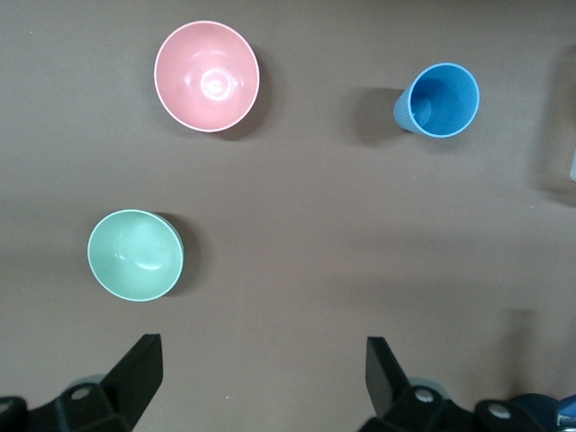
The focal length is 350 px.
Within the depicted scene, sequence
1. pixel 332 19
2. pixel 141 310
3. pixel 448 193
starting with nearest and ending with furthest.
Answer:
pixel 332 19
pixel 448 193
pixel 141 310

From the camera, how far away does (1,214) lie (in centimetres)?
53.3

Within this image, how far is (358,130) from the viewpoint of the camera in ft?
1.648

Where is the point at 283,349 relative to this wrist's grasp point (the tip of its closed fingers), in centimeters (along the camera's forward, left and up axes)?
(40.3, 0.0, -15.6)

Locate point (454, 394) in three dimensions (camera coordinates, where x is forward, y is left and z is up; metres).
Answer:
(0.576, -0.274, -0.296)

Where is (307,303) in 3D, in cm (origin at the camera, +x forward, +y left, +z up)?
(55.1, -2.7, -13.7)

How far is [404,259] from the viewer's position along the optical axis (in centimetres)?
53.6

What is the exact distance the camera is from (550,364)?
1.847 ft

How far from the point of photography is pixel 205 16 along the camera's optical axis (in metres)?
0.477

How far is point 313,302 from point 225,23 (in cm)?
42.8

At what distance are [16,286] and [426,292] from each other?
0.653 meters

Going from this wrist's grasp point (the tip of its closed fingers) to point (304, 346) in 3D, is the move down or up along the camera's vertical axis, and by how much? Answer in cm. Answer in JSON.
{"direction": "down", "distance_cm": 15.1}

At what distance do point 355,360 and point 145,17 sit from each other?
0.604 m

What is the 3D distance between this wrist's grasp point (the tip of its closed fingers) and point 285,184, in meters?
0.371

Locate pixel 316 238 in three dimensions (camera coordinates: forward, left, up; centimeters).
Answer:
(53.2, -4.0, -3.3)

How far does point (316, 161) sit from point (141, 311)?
36.7cm

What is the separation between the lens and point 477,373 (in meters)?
0.569

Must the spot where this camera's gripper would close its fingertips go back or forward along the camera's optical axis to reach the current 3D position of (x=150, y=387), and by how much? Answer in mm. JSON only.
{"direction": "back", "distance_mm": 26}

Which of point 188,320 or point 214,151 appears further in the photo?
point 188,320

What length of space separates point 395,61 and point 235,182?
11.21 inches

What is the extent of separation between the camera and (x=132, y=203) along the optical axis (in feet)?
1.733

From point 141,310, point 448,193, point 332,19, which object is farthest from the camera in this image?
point 141,310

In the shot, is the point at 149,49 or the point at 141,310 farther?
the point at 141,310

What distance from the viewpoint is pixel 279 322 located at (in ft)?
1.830

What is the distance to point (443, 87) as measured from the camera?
0.440 metres

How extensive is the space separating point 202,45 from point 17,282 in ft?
1.543

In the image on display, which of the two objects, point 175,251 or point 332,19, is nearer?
point 332,19
